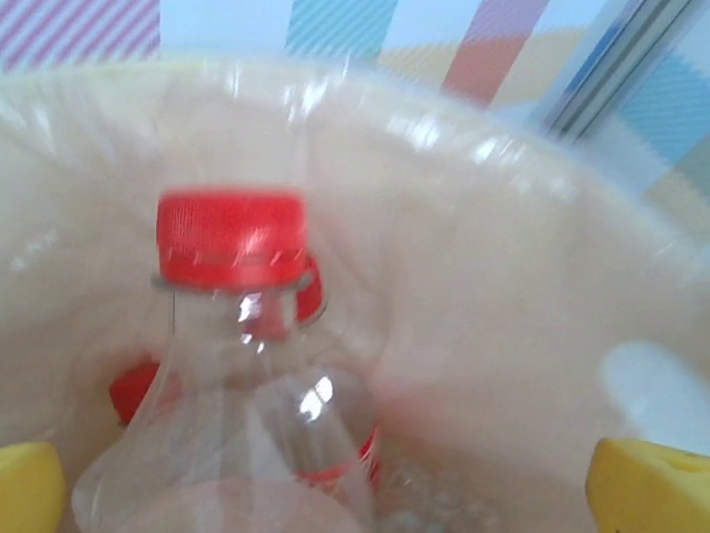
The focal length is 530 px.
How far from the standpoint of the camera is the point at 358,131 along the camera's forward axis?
0.161 meters

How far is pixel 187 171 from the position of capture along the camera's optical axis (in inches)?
6.09

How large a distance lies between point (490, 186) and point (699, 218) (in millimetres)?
557

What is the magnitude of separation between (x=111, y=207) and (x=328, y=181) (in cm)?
6.8

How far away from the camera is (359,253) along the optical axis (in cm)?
19.6

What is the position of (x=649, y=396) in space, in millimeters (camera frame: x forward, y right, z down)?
(163, 89, 39)

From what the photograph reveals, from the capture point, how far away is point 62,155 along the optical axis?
0.418ft

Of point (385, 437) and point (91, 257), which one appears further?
point (385, 437)

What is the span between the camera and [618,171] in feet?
2.169

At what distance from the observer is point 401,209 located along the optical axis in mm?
178

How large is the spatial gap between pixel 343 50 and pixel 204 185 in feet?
0.880

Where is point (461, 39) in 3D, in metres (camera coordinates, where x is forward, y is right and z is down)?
(0.452, 0.090, -0.193)

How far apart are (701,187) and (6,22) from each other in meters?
0.651

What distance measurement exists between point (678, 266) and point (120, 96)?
15.4cm

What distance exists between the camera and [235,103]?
0.147 meters

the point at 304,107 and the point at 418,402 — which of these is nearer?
the point at 304,107

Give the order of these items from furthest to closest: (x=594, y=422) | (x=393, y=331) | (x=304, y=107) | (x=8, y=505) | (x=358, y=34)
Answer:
(x=358, y=34)
(x=393, y=331)
(x=594, y=422)
(x=304, y=107)
(x=8, y=505)

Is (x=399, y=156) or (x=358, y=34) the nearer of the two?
(x=399, y=156)

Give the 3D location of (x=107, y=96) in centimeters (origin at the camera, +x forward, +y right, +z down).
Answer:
(12.7, -6.2, -4.2)

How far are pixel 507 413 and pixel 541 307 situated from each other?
4.9 cm

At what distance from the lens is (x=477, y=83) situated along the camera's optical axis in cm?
51.8

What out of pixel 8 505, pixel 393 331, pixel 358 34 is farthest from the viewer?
pixel 358 34

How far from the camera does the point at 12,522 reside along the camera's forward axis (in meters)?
0.076
